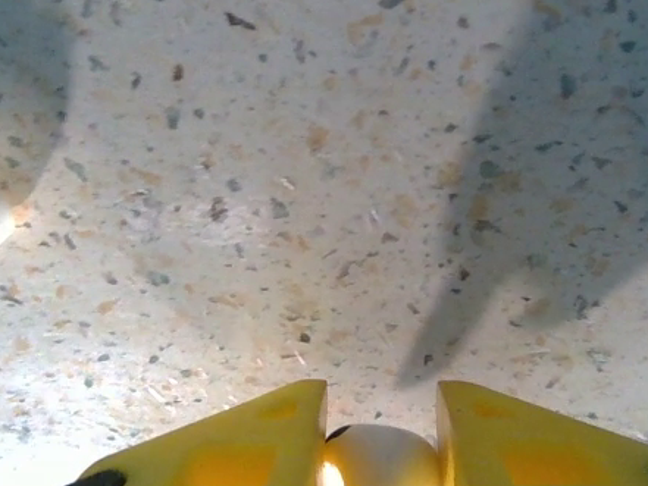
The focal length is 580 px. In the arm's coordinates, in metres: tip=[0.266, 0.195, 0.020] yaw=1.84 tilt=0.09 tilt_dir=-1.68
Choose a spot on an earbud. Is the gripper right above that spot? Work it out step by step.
Earbud: at (376, 473)
Spot straight below the gripper: (383, 410)
Offset right in the picture ~ 0.000 m
Offset up in the picture ~ 0.000 m
Picture right, in the arm's axes = (cos(yaw), sin(yaw)) = (cos(1.84), sin(1.84)) = (-0.266, 0.964)
Picture up, in the arm's axes = (-sin(yaw), cos(yaw)) = (-0.964, -0.266)
Move = offset right * picture right + offset up * picture up = 0.000 * (-0.266, 0.964) + 0.000 * (-0.964, -0.266) = (0.000, 0.000) m
Goal = tip + move = (0.266, 0.195) + (0.000, 0.000) = (0.266, 0.195) m
Length of the move = sqrt(0.000**2 + 0.000**2) = 0.000 m
Lined up (within 0.02 m)? 0.000 < 0.02, so yes
